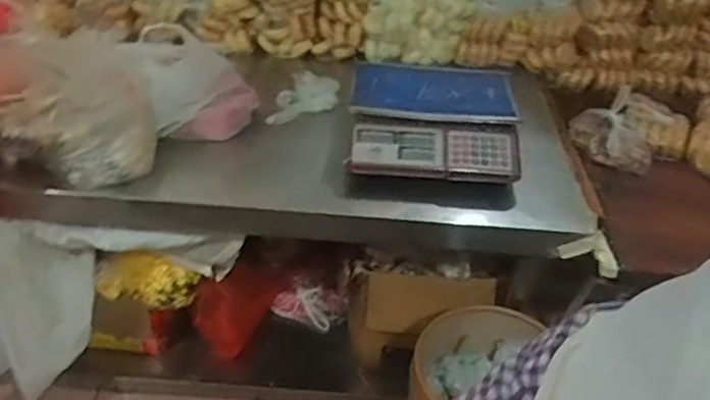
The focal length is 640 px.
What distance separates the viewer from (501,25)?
1.513 metres

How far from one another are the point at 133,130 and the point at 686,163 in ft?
3.605

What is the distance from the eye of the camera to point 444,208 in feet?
3.827

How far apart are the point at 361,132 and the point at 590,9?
0.669 meters

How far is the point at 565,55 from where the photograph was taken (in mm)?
1493

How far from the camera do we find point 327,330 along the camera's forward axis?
5.570ft

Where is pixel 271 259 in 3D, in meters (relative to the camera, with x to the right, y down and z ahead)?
(-0.242, 0.174, 1.849)

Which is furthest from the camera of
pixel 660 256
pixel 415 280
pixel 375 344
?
pixel 375 344

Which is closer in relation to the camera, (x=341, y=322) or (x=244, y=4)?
(x=244, y=4)

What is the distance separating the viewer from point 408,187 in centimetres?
117.2

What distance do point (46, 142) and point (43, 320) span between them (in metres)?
0.496

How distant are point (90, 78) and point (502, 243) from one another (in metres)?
0.798

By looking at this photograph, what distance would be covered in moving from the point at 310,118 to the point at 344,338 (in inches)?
24.68

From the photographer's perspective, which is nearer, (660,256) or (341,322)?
(660,256)

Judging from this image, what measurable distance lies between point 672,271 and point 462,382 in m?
0.465

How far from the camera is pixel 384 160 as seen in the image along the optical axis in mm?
1174

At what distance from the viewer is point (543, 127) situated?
1.535m

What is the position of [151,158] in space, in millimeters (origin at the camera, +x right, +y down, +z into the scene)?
(-379, -77, 1183)

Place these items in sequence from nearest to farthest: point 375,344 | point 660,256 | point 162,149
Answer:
1. point 660,256
2. point 162,149
3. point 375,344

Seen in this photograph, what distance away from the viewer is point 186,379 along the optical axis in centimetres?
159.6

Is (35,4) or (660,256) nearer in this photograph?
(660,256)

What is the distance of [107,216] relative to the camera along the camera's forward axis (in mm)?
1206

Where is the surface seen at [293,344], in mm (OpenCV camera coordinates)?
(-166, 388, 1708)
